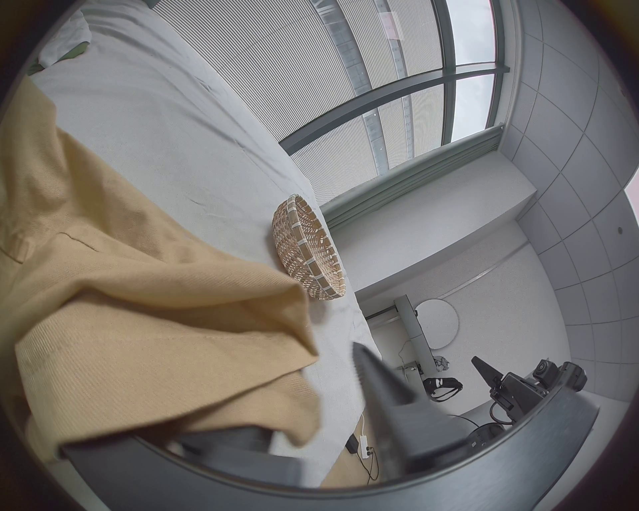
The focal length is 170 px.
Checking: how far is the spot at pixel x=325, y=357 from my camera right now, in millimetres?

Looks like 337 millimetres.

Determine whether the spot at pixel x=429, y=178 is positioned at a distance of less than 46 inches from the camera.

No.

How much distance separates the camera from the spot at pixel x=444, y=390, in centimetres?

I'd say 134.6 centimetres.

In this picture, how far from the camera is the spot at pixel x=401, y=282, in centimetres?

That's 218.9 centimetres.

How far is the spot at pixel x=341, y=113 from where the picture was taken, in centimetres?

102.2 centimetres.

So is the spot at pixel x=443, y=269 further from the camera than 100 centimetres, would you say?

Yes.

